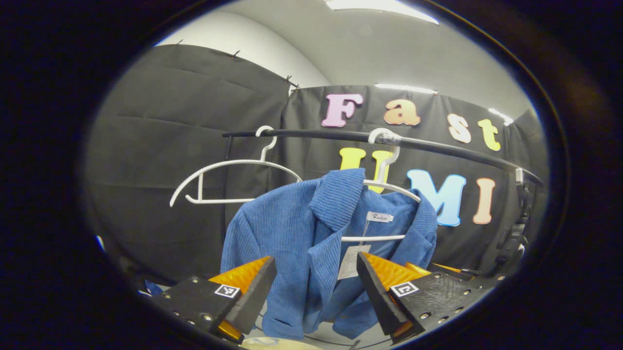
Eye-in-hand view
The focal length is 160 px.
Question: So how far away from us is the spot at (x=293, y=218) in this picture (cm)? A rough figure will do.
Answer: about 18 cm

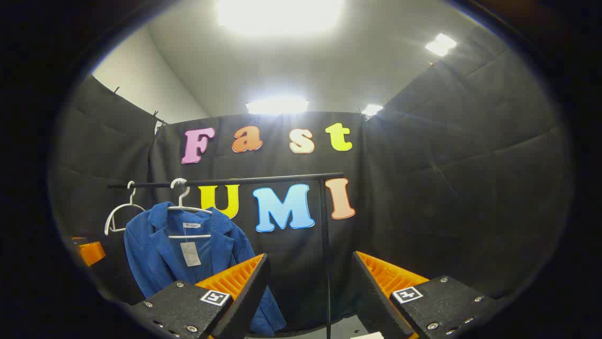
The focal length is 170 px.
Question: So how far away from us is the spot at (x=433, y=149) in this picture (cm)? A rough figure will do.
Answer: about 61 cm

